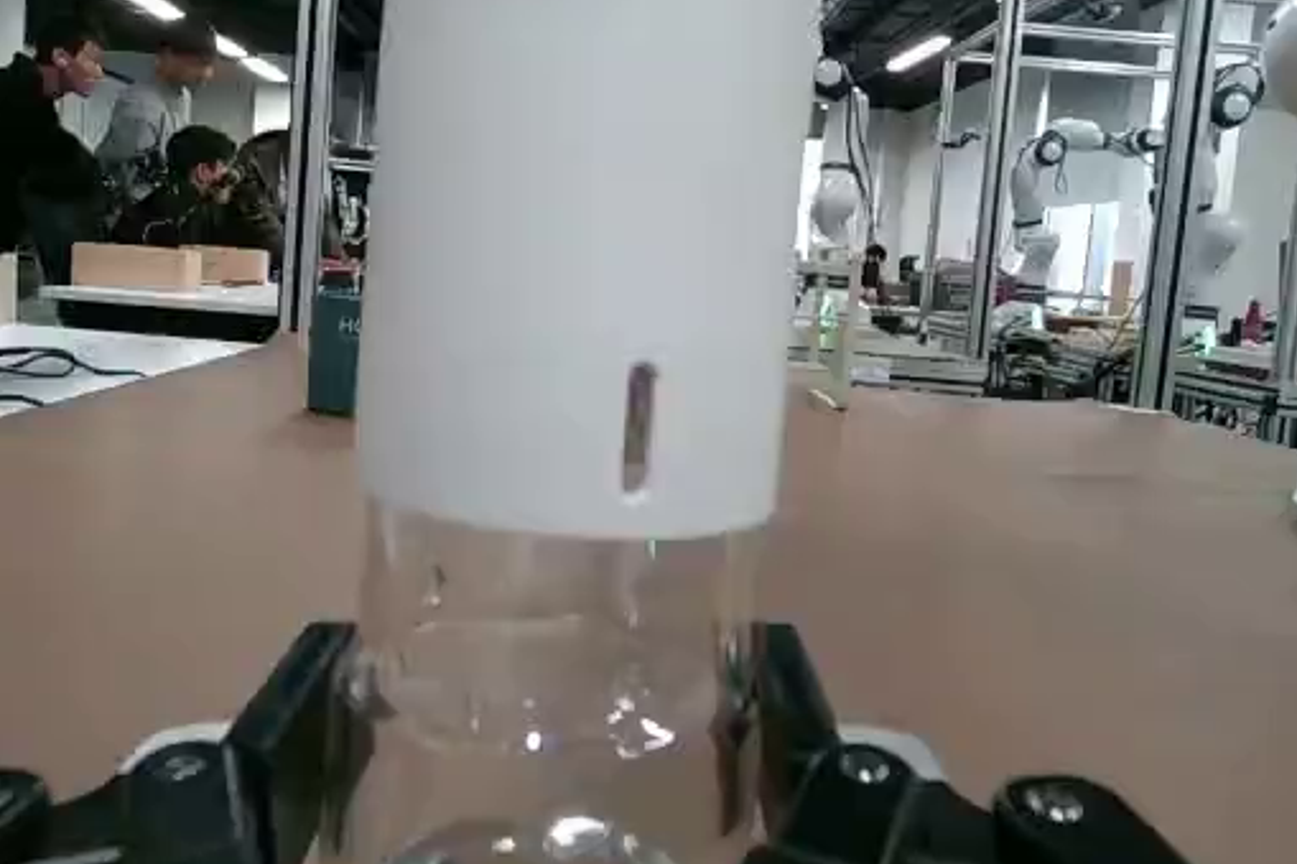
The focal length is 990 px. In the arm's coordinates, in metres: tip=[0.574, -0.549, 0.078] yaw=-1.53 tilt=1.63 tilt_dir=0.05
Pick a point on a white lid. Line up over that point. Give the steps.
White lid: at (602, 100)
Spot straight below the gripper: below the image
Error right in the image ≈ 0.002 m
Error up in the image ≈ -0.044 m (as if seen from straight overhead; perspective puts the point's pixel above the landing spot)
Image right, in the arm's axes = (cos(yaw), sin(yaw)) = (cos(-1.53), sin(-1.53)) = (0.041, -0.999)
Image up, in the arm's axes = (-sin(yaw), cos(yaw)) = (0.999, 0.041)
Move = error right * image right + error up * image up = 0.002 * (0.041, -0.999) + (-0.044) * (0.999, 0.041) = (-0.044, -0.004) m
Target = tip + move = (0.574, -0.549) + (-0.044, -0.004) = (0.530, -0.553) m
Length of the move = sqrt((-0.044)^2 + (-0.004)^2) = 0.044 m
Lined up before the move (within 0.02 m)? 0.044 >= 0.02, so no
